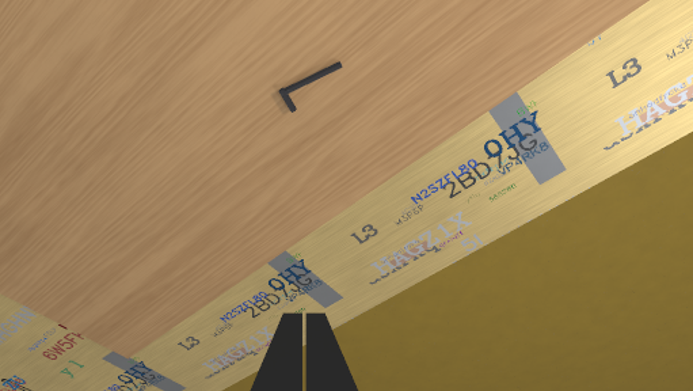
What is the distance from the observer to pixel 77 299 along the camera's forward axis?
1.406 ft

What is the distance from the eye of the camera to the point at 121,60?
1.009ft

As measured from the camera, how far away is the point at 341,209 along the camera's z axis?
0.39m

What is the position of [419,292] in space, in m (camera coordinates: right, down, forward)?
(0.258, 0.345, 1.834)

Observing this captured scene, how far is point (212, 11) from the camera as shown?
296 millimetres

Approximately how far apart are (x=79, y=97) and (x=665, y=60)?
374 millimetres

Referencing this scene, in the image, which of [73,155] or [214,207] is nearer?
[73,155]

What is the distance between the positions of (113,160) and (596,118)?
1.098ft

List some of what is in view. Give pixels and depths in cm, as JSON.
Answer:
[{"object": "hex key", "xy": [305, 82], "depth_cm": 32.3}]

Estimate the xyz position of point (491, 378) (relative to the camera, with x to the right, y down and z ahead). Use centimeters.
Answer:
(61.2, 77.4, 220.1)

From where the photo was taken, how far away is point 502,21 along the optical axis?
1.037ft

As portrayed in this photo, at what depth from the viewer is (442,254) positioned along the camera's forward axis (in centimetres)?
43.4

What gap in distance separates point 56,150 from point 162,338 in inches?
8.40

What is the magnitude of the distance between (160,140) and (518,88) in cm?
24.0

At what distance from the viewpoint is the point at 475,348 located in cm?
206.2

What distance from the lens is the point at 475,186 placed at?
393 mm

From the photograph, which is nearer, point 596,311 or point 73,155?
point 73,155

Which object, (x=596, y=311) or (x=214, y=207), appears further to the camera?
(x=596, y=311)
